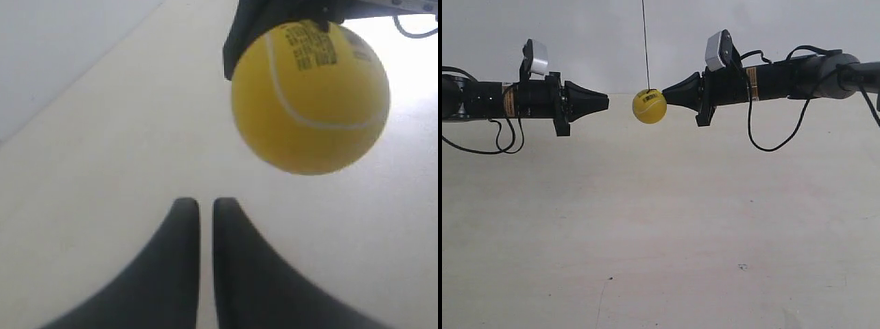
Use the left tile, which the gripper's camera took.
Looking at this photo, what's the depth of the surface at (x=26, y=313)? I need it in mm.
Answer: Roughly 262 millimetres
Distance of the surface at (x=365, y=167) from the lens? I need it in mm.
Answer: Roughly 343 millimetres
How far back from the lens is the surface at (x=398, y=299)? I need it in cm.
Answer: Roughly 25.6 centimetres
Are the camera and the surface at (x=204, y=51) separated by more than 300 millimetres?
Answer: Yes
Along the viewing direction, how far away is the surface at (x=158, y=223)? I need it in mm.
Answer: Roughly 310 millimetres
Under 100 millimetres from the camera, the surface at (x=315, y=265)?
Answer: No
